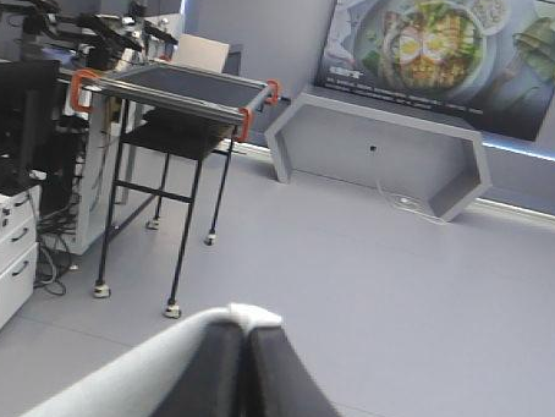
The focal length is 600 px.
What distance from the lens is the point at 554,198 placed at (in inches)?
190.77

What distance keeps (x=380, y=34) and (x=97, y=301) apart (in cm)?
290.9

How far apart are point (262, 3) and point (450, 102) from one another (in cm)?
156.8

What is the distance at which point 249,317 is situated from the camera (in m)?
0.118

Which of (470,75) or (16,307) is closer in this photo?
(16,307)

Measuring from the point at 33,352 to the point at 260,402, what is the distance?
2.311 metres

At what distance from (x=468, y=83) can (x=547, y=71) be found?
0.535m

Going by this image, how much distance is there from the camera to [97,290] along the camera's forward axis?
2.645 m

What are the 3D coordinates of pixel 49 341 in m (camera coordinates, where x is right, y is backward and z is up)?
(-0.863, -2.248, -0.505)

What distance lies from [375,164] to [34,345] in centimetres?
315.3

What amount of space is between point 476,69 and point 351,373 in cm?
283.2

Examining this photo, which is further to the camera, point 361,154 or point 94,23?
point 361,154

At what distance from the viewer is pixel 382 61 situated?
4.496m

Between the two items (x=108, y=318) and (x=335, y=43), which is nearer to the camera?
(x=108, y=318)

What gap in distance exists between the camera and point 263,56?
4513mm

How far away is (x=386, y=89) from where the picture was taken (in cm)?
457.2

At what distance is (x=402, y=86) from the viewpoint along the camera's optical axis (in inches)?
179.41

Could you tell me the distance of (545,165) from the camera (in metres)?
4.766

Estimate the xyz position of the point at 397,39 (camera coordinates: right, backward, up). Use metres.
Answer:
(0.864, -4.442, 1.219)

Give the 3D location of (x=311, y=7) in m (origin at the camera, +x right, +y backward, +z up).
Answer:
(0.239, -4.381, 1.444)

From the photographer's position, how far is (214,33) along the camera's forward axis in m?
4.479
